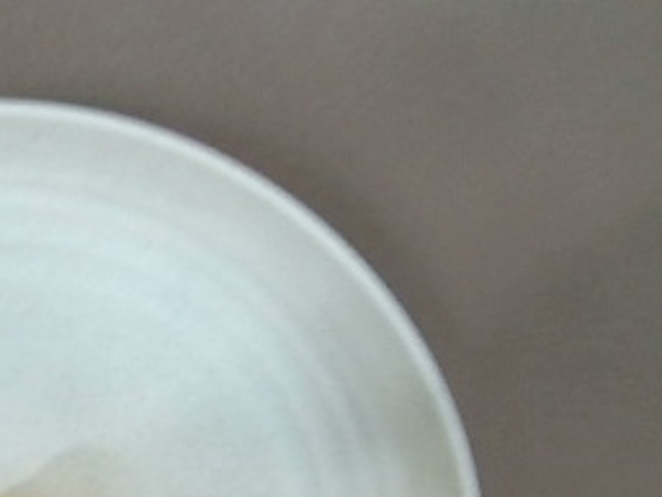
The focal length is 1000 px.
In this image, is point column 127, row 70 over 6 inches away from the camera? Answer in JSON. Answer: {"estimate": true}
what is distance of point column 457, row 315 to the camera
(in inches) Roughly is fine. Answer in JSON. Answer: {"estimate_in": 10}
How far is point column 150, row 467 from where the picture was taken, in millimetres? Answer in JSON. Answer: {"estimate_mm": 235}
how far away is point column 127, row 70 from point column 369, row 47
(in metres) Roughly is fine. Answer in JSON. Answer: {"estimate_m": 0.06}
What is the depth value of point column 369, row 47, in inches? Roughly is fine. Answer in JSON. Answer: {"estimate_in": 10}
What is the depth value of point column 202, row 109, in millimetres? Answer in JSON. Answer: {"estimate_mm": 250}
